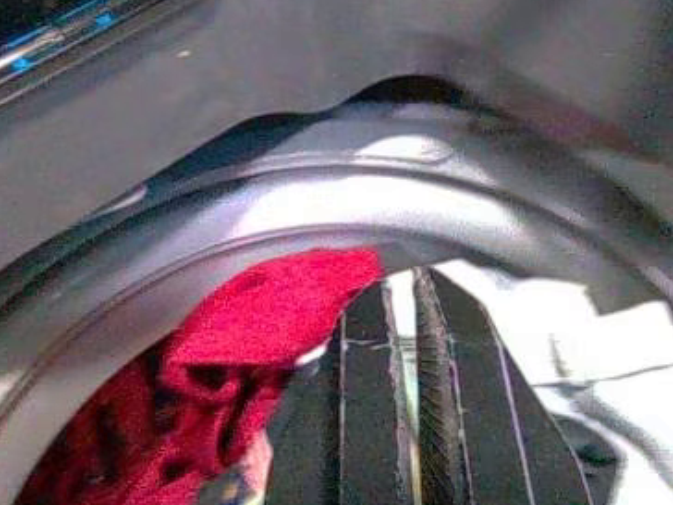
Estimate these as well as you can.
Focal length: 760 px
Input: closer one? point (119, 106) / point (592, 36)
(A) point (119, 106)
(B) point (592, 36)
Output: B
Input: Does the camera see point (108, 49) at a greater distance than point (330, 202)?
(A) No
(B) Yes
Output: A
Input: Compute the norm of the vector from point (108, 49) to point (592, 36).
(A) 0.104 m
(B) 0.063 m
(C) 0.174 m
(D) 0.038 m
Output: C
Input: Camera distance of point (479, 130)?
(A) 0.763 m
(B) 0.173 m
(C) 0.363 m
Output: C
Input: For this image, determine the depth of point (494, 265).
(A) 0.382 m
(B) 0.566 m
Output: A
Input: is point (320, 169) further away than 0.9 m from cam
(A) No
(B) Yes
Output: A
